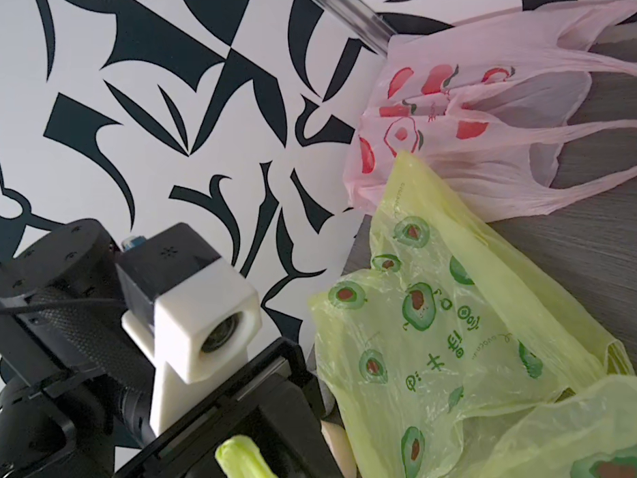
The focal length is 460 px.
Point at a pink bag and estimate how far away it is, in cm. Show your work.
Location: (478, 91)
Opposite edges: (511, 14), (536, 214)
Size in pixels = √((536 − 511)² + (214 − 14)²) = 202 px
True size ≈ 23.3 cm
Depth = focal length × true size ÷ size in pixels = 460 × 23.3 ÷ 202 = 53.1 cm
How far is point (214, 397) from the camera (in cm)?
21.5
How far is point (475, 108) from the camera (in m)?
0.59
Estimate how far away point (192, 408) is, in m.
0.21
